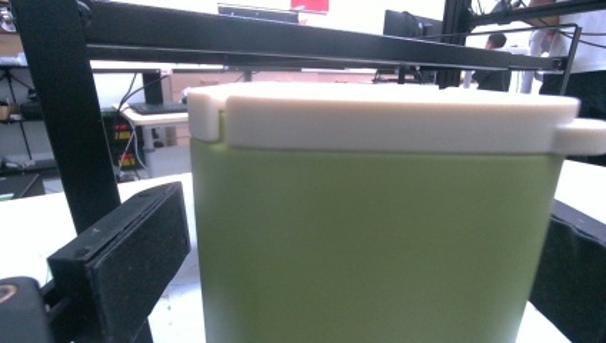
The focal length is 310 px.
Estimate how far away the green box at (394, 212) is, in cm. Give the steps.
Real size ≈ 4.8 cm
Edge pixels: (196, 212), (549, 212)
Size in pixels = 549 - 196 = 353 px
Depth = focal length × real size / size in pixels = 310 × 4.8 / 353 = 4.2 cm
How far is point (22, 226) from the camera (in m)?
0.269
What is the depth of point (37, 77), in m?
0.089
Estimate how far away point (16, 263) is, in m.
0.218
